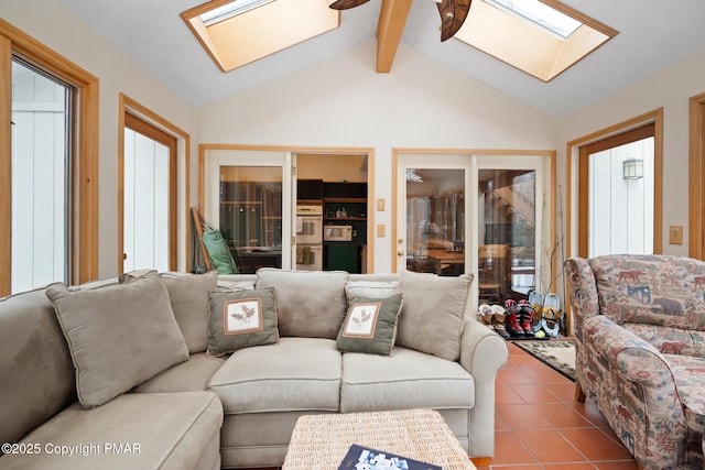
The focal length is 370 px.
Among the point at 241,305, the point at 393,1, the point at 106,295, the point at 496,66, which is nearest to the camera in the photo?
the point at 106,295

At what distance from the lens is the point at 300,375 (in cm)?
175

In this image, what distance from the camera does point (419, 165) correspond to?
4070 mm

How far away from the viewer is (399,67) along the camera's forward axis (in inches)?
156

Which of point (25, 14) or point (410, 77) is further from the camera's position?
point (410, 77)

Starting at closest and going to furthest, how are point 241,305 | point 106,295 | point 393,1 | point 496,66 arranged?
point 106,295, point 241,305, point 393,1, point 496,66

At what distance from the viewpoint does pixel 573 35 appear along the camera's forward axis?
3.17 meters

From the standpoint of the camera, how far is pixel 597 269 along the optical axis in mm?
2244

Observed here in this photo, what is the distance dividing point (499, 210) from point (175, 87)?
354cm

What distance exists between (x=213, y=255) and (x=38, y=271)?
1706 millimetres

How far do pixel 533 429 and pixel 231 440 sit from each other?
1662mm

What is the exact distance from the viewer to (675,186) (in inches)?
105

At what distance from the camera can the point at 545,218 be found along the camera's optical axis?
13.5 feet

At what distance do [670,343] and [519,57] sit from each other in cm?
273

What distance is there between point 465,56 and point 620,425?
333 centimetres

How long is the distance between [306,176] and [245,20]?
3342 mm

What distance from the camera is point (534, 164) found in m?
4.14

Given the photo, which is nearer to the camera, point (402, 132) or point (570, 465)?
point (570, 465)

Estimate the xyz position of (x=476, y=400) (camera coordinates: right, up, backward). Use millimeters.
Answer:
(608, -810, -1791)

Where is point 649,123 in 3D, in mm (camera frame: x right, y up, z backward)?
(2412, 904, -2967)

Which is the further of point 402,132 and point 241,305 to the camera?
point 402,132

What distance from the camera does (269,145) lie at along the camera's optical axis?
3.89 m

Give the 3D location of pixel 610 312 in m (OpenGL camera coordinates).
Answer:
(1.53, -0.46, -2.16)
